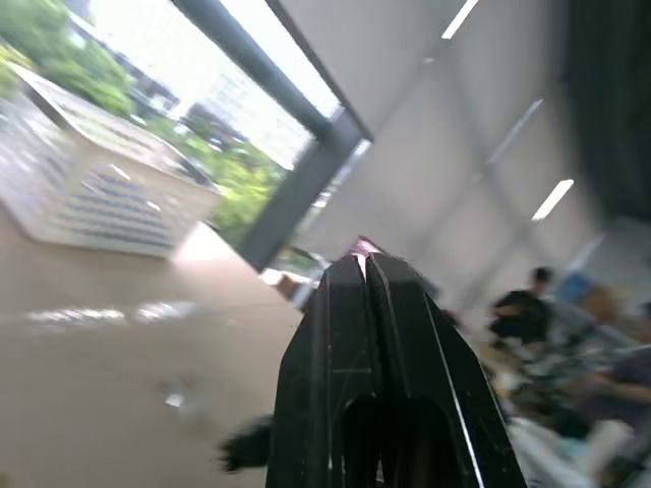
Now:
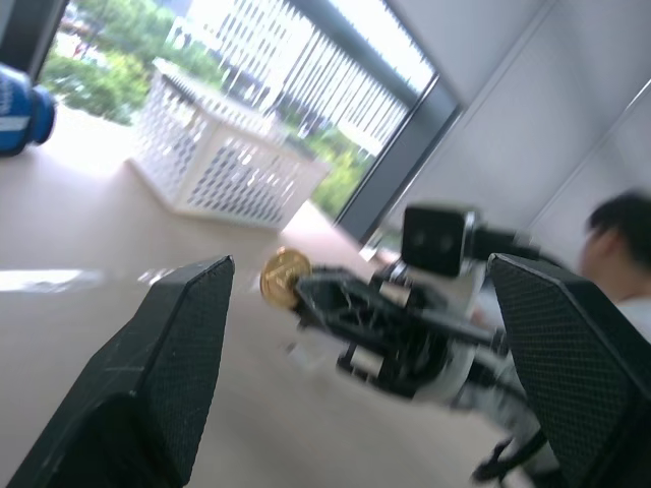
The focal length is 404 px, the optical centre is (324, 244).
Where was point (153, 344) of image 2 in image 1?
on the gripper
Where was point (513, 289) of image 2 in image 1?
on the gripper
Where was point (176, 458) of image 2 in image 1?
on the gripper
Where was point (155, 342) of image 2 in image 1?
on the gripper
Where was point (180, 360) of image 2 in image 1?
on the gripper
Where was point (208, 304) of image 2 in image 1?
on the gripper
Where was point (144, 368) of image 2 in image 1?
on the gripper
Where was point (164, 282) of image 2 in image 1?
on the gripper
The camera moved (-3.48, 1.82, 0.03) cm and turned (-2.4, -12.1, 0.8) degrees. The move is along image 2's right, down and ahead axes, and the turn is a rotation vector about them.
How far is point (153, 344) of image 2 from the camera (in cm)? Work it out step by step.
Same point in image 1: it moves with the camera, so can't triangulate
Depth ≈ 6.1 cm
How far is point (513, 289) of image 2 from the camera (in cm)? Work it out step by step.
Same point in image 1: it moves with the camera, so can't triangulate
Depth ≈ 9.2 cm
